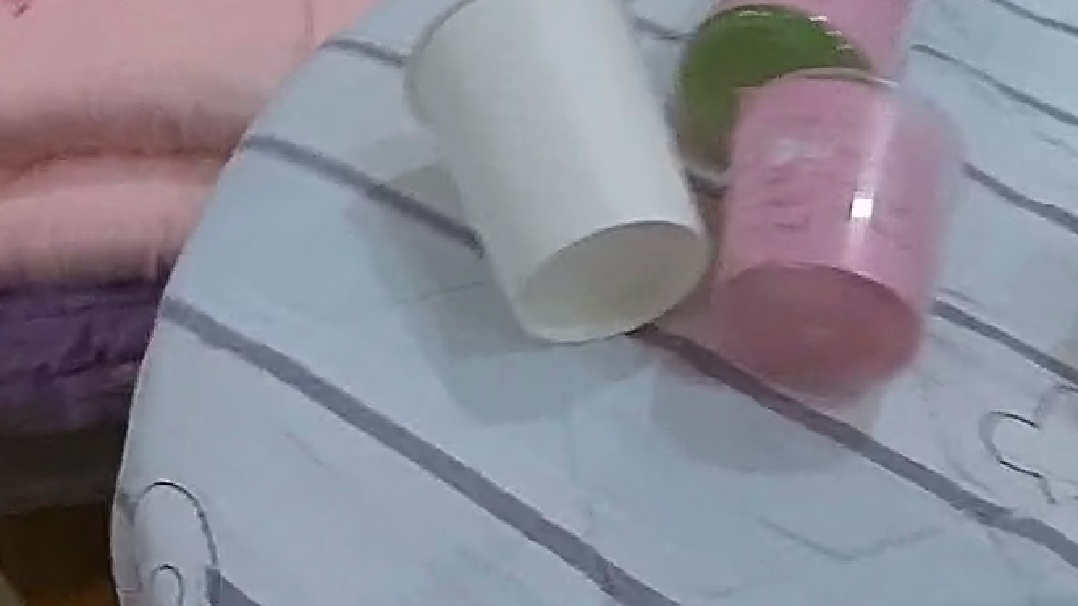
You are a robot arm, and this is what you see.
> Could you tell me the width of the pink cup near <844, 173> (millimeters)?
57 mm
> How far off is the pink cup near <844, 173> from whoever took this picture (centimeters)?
24.1 cm
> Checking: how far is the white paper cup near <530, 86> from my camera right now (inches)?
9.9 in
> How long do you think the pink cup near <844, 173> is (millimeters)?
86 mm
